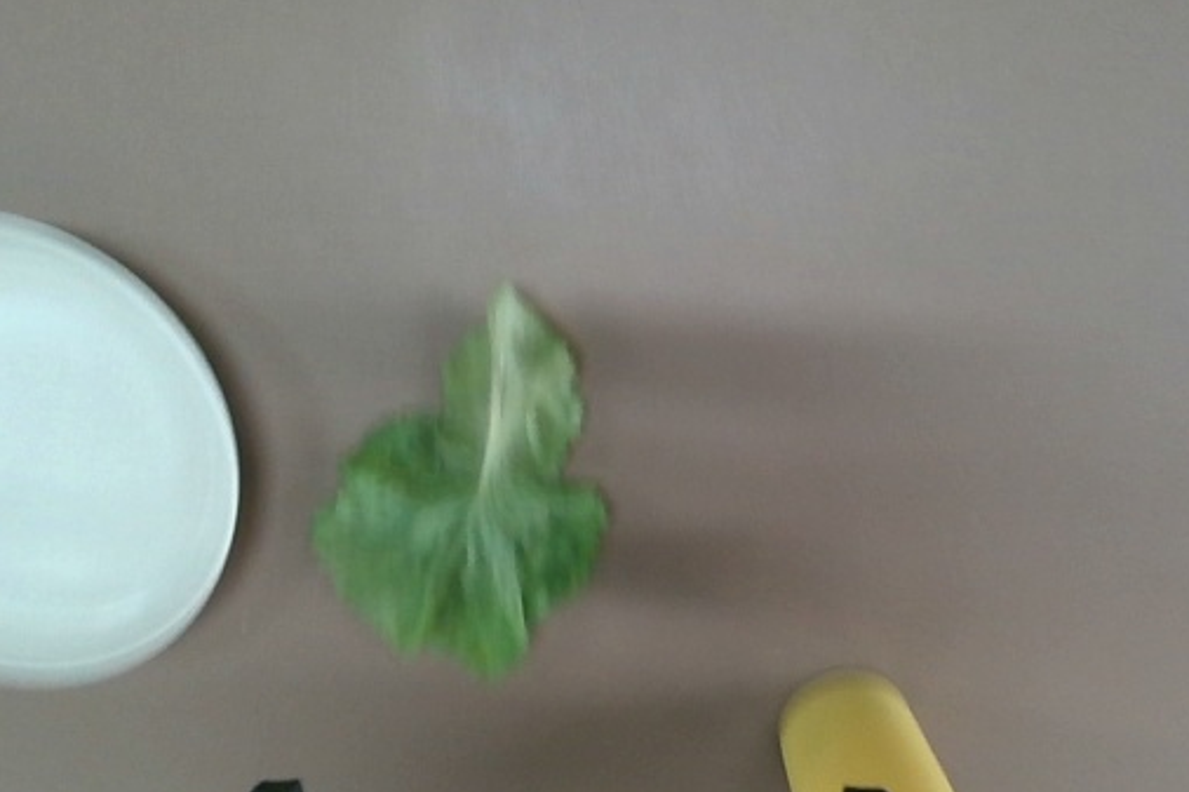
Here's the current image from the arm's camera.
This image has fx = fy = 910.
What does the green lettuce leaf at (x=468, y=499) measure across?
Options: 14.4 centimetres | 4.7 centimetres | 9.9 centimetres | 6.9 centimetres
14.4 centimetres
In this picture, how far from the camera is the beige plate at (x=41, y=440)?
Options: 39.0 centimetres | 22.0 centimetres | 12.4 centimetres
39.0 centimetres
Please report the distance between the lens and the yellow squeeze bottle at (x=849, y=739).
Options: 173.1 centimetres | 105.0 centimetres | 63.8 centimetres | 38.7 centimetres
38.7 centimetres
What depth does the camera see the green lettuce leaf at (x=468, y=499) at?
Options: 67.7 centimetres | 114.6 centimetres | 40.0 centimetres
40.0 centimetres
